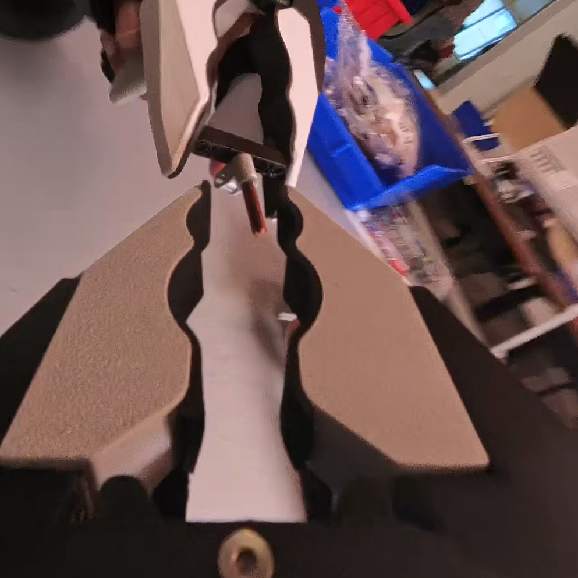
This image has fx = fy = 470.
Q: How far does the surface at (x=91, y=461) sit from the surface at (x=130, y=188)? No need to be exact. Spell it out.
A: Twenty-three centimetres.
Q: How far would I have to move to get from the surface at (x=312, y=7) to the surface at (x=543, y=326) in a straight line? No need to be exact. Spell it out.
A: Forty-four centimetres.
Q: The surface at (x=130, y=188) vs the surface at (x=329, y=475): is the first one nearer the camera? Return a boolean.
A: False
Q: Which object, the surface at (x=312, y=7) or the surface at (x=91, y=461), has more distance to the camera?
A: The surface at (x=312, y=7).
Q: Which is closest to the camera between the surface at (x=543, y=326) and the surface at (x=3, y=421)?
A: The surface at (x=3, y=421).
